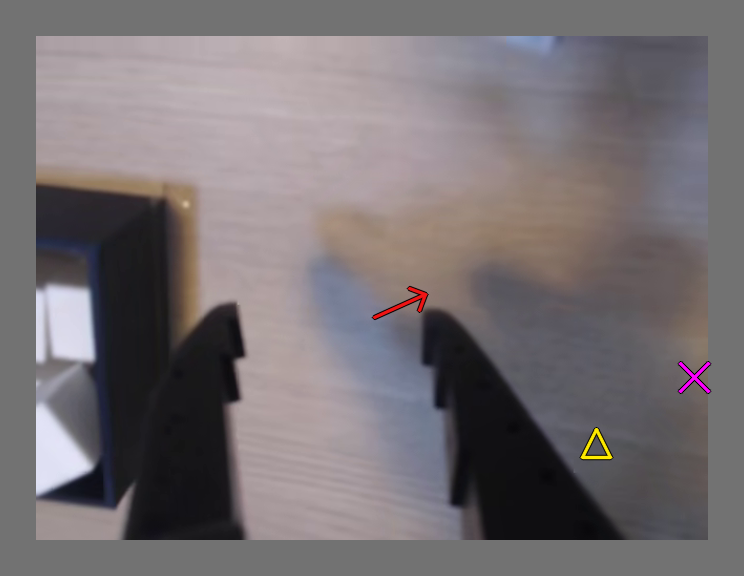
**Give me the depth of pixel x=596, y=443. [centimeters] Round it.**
The depth is 17 centimeters.

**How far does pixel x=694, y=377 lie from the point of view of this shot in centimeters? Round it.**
It's 17 centimeters away.

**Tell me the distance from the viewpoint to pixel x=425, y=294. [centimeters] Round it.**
Somewhere near 17 centimeters.

